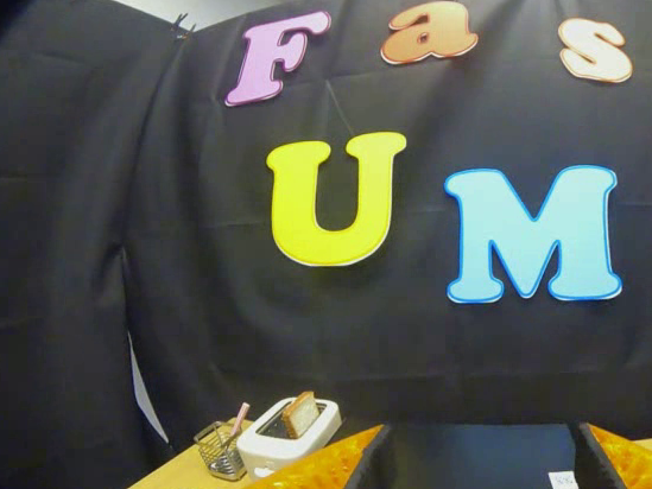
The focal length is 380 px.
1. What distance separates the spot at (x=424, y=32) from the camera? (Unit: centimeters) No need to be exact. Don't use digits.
seventy-four centimetres
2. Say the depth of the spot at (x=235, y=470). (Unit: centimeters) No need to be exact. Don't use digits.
fifty-seven centimetres
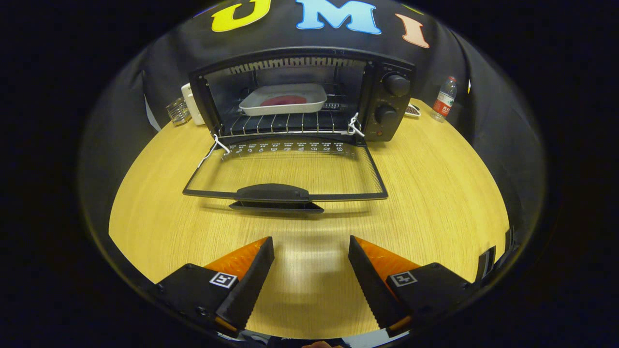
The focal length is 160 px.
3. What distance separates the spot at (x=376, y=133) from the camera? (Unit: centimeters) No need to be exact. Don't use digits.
twenty-four centimetres
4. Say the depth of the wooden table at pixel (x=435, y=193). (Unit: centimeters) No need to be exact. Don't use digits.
twenty centimetres
